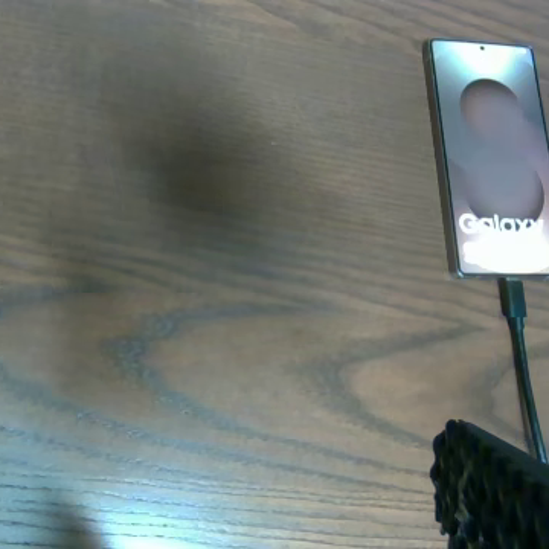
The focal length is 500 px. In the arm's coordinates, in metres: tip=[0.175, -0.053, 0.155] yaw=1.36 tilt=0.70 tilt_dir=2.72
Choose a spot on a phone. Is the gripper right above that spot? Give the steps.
Phone: at (497, 188)
Spot straight below the gripper: (142, 412)
Offset right in the image ≈ 0.216 m
Offset up in the image ≈ 0.135 m
Image right, in the arm's axes = (cos(yaw), sin(yaw)) = (cos(1.36), sin(1.36)) = (0.209, 0.978)
Image up, in the arm's axes = (-sin(yaw), cos(yaw)) = (-0.978, 0.209)
Move = offset right · image right + offset up · image up = 0.216 · (0.209, 0.978) + 0.135 · (-0.978, 0.209) = (-0.087, 0.239) m
Target = tip + move = (0.175, -0.053) + (-0.087, 0.239) = (0.088, 0.186) m
Distance to move = √((-0.087)² + 0.239²) = 0.254 m
Lined up (within 0.02 m)? 0.254 ≥ 0.02, so no
